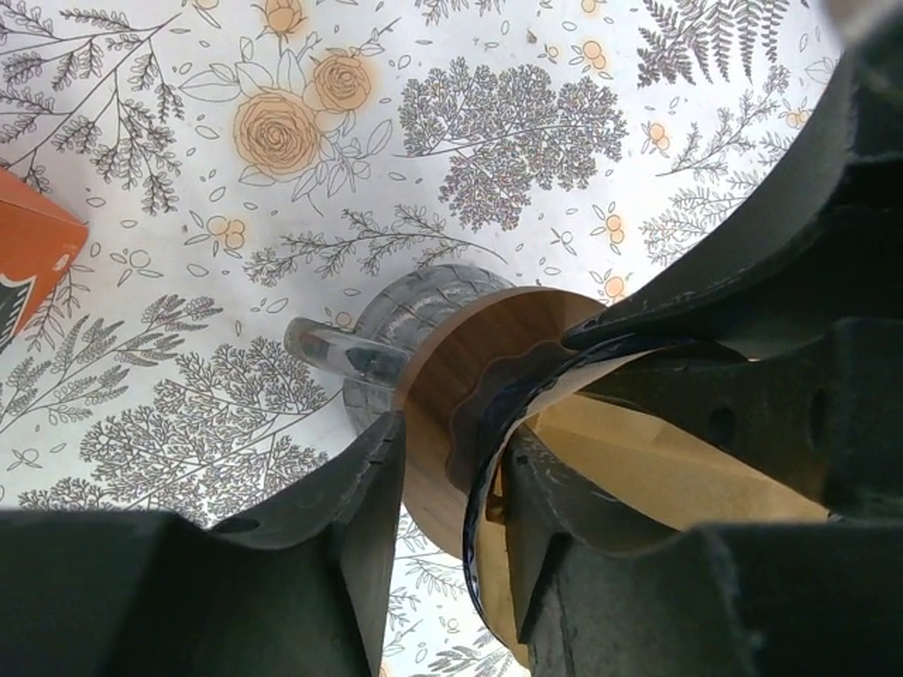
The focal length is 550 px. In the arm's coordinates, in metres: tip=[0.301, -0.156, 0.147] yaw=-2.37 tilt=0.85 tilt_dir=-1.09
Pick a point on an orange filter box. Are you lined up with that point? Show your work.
Orange filter box: pixel (43, 236)
Where the gripper would land if lowered straight down: (425, 402)
Offset right in the picture ≈ -0.124 m
Offset up in the picture ≈ 0.053 m
Picture right, in the arm's axes = (cos(yaw), sin(yaw)) = (cos(-2.37), sin(-2.37)) = (-0.717, -0.697)
Picture up, in the arm's axes = (-sin(yaw), cos(yaw)) = (0.697, -0.717)
Move = offset right × picture right + offset up × picture up = -0.124 × (-0.717, -0.697) + 0.053 × (0.697, -0.717) = (0.126, 0.048) m
Goal = tip + move = (0.301, -0.156) + (0.126, 0.048) = (0.427, -0.108) m
Length of the move = √(0.126² + 0.048²) = 0.135 m
Lined up (within 0.02 m)? 0.135 ≥ 0.02, so no
